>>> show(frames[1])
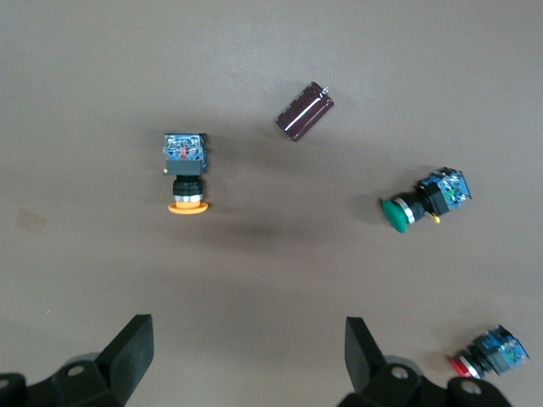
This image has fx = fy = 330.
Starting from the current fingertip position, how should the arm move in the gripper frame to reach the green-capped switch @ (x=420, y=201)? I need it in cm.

16.0 cm to the right, 4.4 cm up, 17.0 cm forward

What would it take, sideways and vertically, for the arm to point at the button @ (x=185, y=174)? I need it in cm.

7.1 cm to the left, 7.1 cm up

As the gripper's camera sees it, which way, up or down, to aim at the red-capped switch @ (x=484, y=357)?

down

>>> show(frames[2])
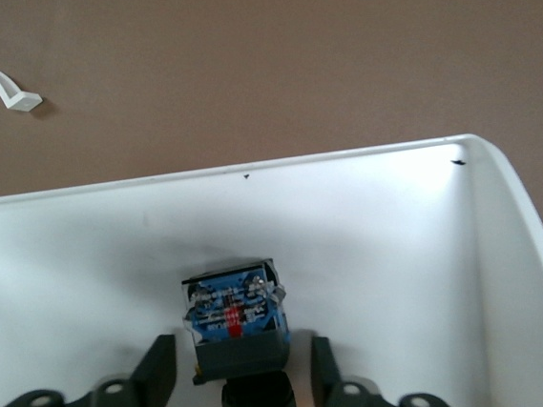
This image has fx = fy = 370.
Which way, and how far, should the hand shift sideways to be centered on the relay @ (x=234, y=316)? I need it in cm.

0.4 cm to the left

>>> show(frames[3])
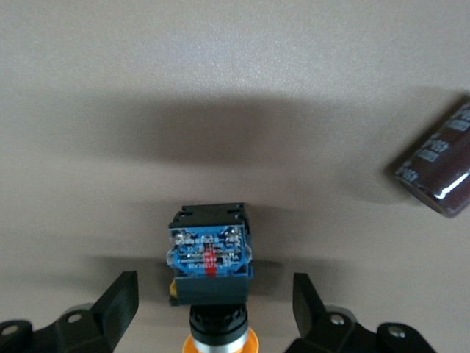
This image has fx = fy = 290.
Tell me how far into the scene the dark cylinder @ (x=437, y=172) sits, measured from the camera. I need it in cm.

11.5 cm

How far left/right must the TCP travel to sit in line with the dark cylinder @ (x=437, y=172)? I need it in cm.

9.2 cm to the right

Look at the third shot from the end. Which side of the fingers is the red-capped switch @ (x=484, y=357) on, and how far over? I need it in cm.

26.5 cm to the right

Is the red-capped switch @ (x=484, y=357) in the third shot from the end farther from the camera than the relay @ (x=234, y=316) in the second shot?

yes

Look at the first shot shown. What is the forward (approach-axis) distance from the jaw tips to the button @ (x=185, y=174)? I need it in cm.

15.7 cm

